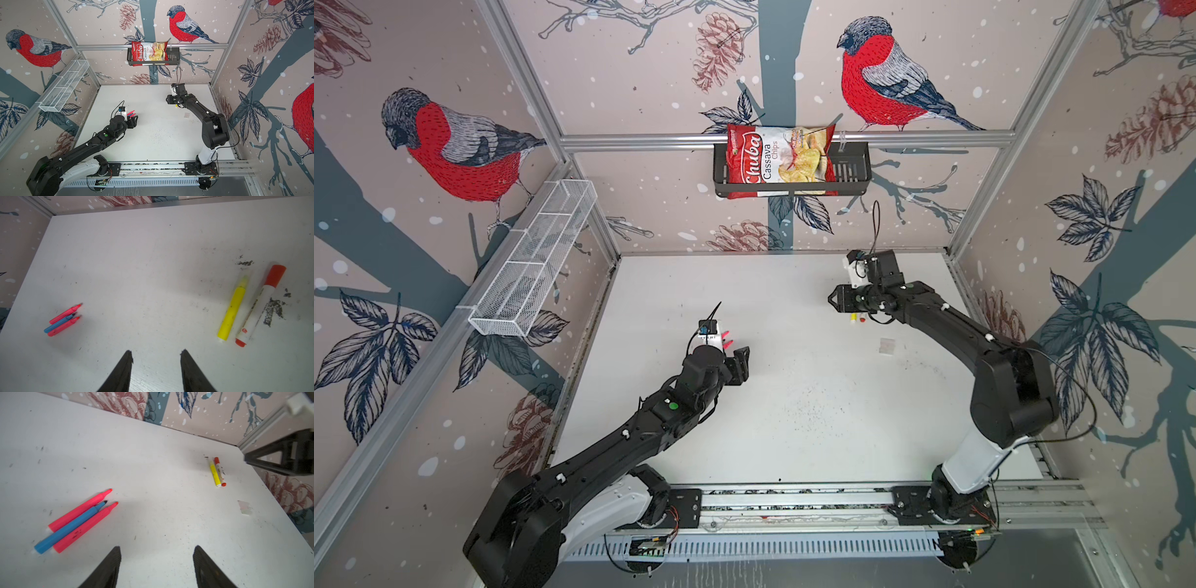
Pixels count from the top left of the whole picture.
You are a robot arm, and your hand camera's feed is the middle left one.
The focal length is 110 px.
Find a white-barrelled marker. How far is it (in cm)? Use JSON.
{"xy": [256, 306], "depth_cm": 18.6}
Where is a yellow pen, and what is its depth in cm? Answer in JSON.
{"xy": [233, 309], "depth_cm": 19.5}
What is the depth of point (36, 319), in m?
0.38
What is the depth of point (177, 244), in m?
0.27
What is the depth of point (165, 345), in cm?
23.0
